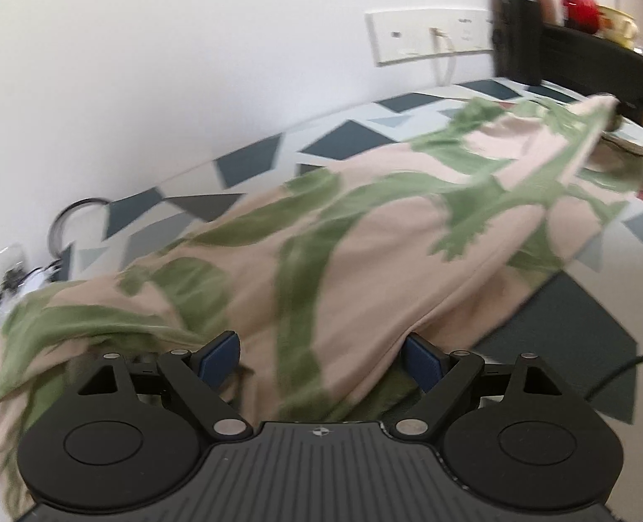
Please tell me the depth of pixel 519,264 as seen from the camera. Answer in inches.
about 7.2 in
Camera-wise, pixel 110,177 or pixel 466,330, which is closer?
pixel 466,330
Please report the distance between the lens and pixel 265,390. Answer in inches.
about 6.2 in
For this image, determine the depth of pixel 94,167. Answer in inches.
about 14.0 in
